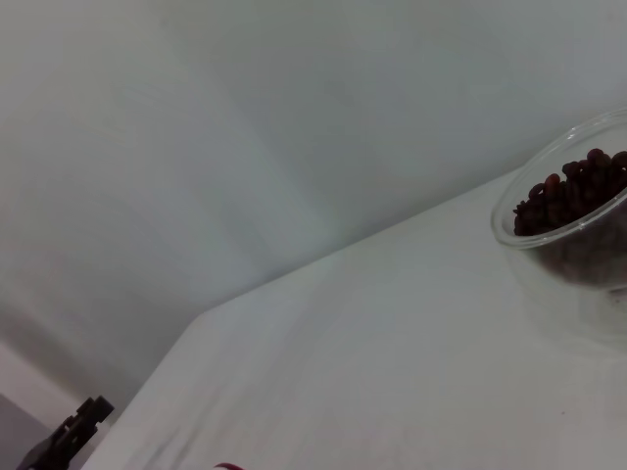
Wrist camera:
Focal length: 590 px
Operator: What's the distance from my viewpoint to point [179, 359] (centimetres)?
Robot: Roughly 85.0 centimetres
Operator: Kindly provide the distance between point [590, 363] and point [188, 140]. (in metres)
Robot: Roughly 0.489 metres
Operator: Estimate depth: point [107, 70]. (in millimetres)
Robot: Roughly 623 millimetres
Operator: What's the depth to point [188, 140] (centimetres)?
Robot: Roughly 65.7 centimetres
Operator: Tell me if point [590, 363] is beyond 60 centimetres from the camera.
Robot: No
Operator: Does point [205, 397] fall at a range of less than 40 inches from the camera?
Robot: Yes
